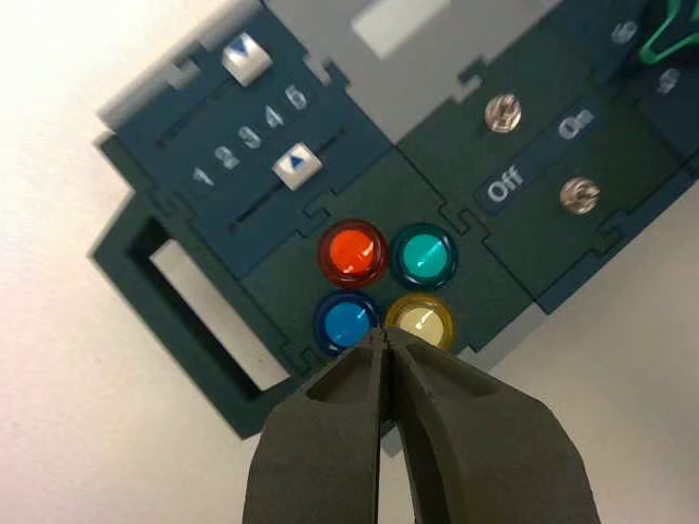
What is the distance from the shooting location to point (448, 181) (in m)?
0.227

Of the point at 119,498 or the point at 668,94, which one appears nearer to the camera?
the point at 668,94

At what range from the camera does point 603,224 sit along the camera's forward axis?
0.224 metres

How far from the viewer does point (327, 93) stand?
9.15 inches

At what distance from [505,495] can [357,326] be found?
0.149 metres

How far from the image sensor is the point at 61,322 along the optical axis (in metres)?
0.316

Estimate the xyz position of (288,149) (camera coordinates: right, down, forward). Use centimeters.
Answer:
(-2.9, -5.5, 23.0)

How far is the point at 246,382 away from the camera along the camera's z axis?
0.748 feet

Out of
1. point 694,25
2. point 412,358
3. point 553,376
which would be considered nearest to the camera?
point 412,358

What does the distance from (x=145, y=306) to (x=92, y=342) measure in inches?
4.67

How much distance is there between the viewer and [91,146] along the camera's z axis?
1.060 feet

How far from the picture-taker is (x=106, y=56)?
0.327 m

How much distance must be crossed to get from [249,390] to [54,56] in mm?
278

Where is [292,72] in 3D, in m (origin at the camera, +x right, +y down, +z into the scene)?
(-0.028, -0.094, 0.234)

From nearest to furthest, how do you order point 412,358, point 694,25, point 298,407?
point 298,407 → point 412,358 → point 694,25

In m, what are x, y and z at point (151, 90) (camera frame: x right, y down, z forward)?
(-0.098, -0.086, 0.235)

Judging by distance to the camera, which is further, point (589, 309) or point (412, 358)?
point (589, 309)

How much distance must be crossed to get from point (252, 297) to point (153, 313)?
49 mm

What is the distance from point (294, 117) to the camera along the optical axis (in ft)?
0.760

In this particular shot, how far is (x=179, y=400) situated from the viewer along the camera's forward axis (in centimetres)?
31.1

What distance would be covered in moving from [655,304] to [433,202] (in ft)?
0.585

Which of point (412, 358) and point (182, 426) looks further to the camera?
point (182, 426)

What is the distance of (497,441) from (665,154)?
21.6 centimetres
